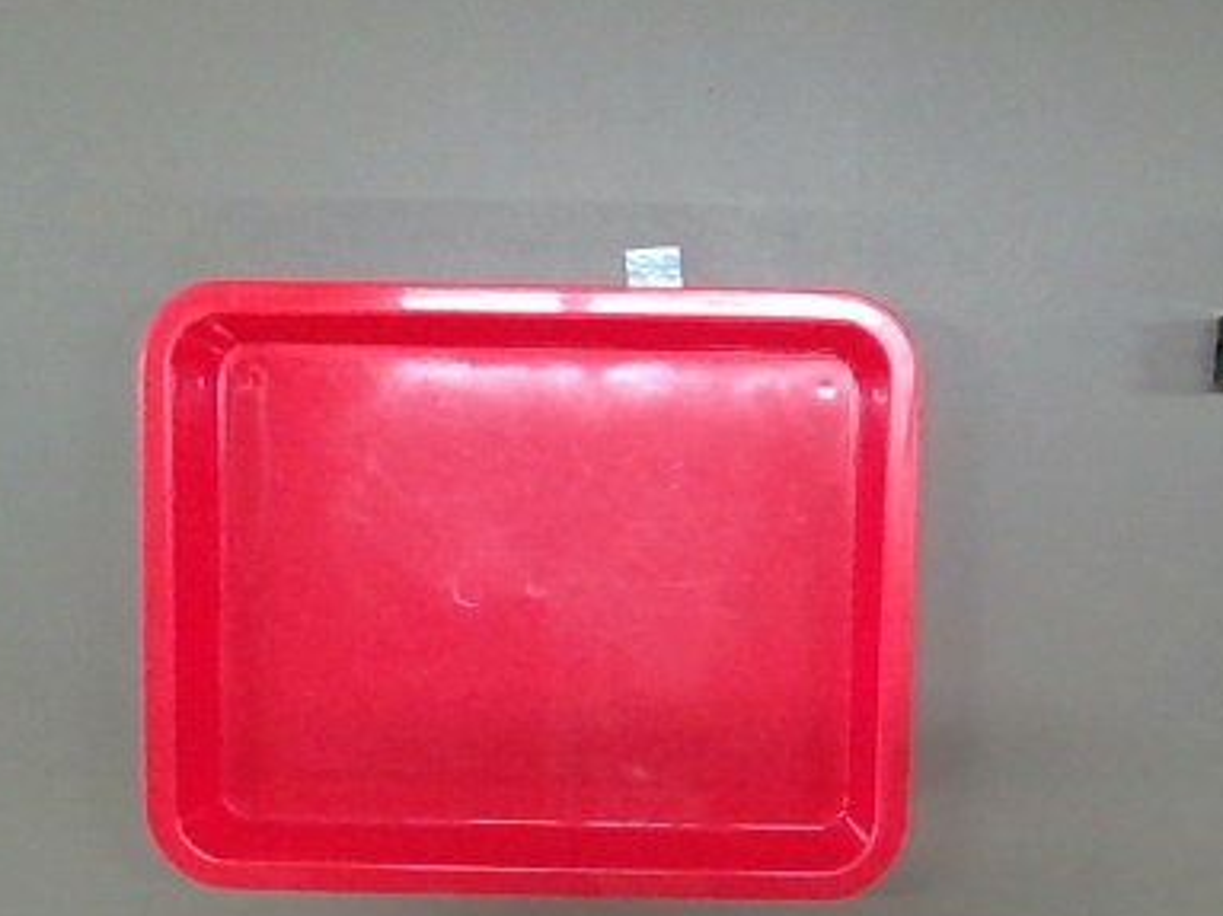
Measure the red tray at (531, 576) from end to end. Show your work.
Real span ≈ 33.0 cm
Opposite edges: (144, 583), (910, 597)
Span in the image = √((910 - 144)² + (597 - 583)²) = 766 px
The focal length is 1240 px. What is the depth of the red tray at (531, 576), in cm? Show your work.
Distance = focal length × real span / span in the image = 1240 × 33.0 / 766 = 53.4 cm
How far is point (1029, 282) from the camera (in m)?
0.55
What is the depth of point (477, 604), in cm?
56.0
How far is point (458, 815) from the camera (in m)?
0.57
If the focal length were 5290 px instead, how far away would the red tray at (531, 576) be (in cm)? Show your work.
Distance = focal length × real span / span in the image = 5290 × 33.0 / 766 = 227.9 cm
